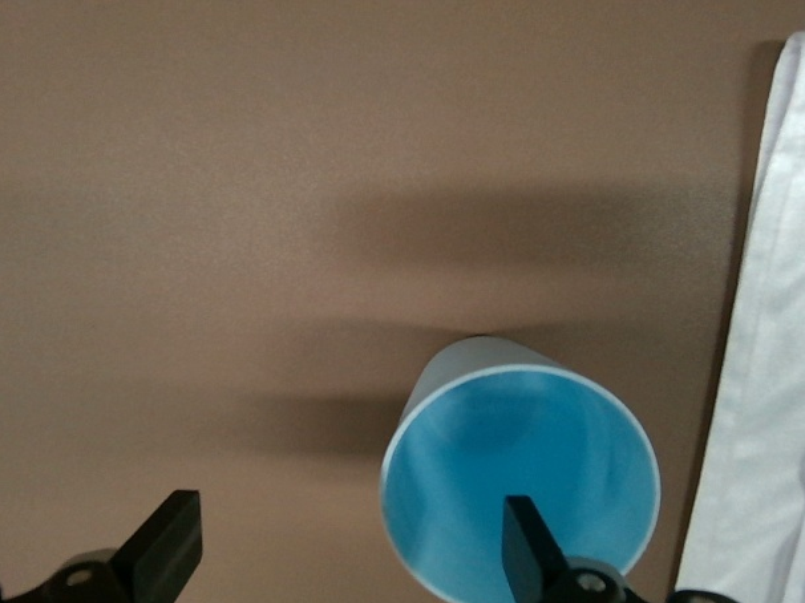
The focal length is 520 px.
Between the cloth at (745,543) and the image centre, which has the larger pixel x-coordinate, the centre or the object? The object.
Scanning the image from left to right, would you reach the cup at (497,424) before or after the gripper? After.
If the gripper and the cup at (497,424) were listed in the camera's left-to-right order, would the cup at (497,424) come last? Yes.
